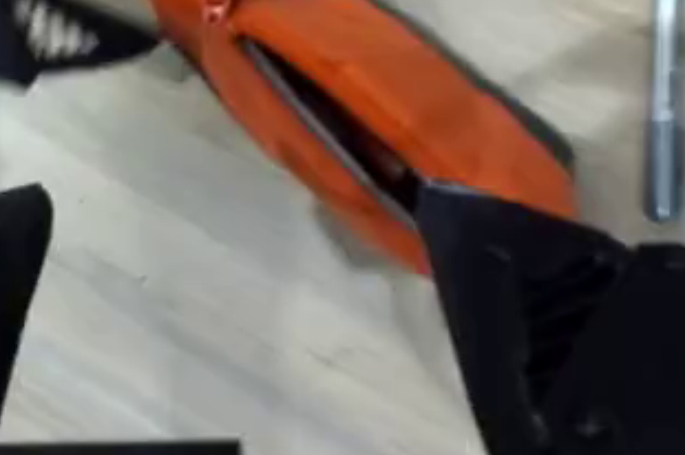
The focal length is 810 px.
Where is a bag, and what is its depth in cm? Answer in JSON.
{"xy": [363, 93], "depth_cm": 30.6}
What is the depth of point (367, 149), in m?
0.319
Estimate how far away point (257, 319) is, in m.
0.437
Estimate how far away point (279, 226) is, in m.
0.429
